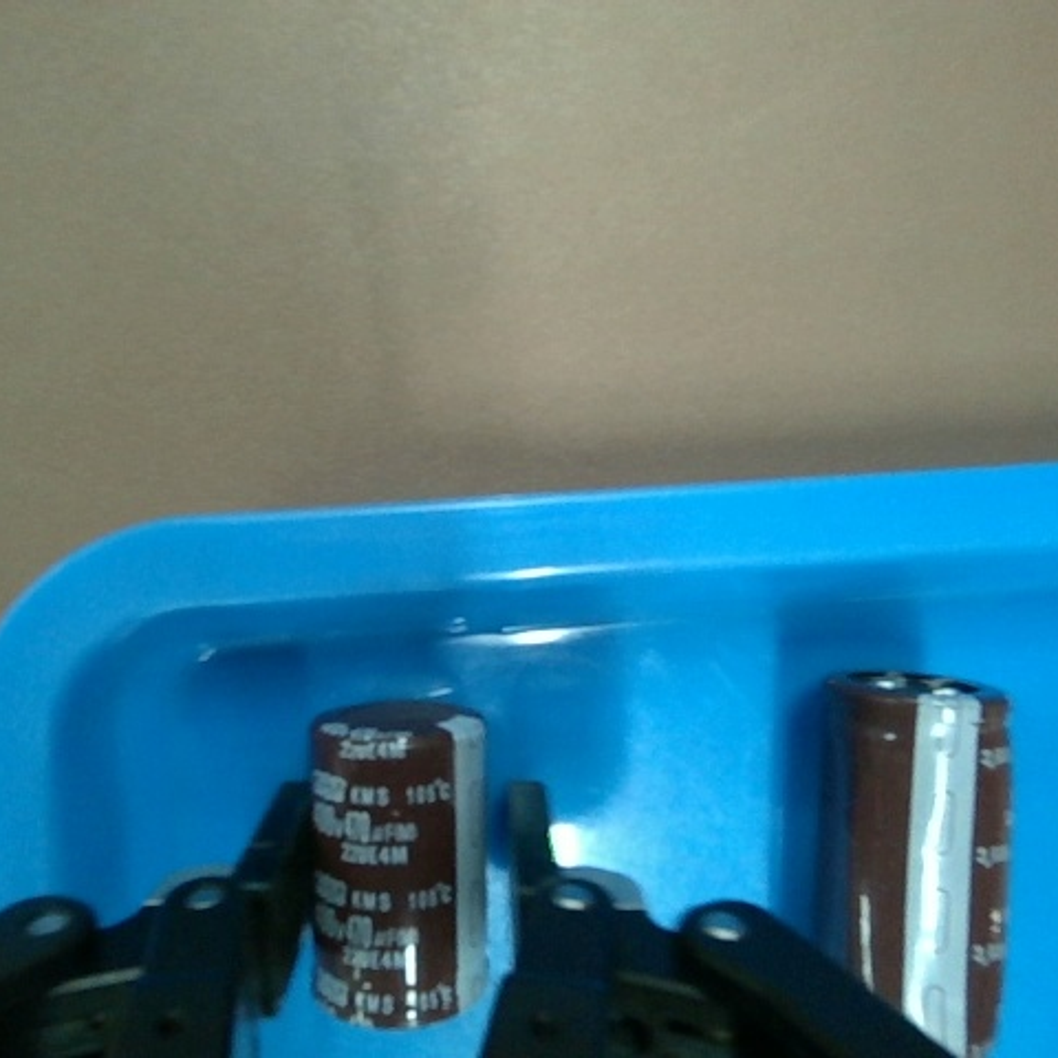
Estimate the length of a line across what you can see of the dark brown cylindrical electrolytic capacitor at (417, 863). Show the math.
Real size ≈ 2.7 cm
Endpoints: (315, 864), (482, 863)
Size in pixels = √((482 − 315)² + (864 − 863)²) = 167 px
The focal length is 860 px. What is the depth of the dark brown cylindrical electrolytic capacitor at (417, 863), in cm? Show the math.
Depth = focal length × real size ÷ size in pixels = 860 × 2.7 ÷ 167 = 13.9 cm
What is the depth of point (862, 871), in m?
0.140
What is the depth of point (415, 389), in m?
0.159
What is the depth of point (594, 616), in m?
0.159
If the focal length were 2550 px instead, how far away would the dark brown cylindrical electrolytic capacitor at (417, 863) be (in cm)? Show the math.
Depth = focal length × real size ÷ size in pixels = 2550 × 2.7 ÷ 167 = 41.2 cm
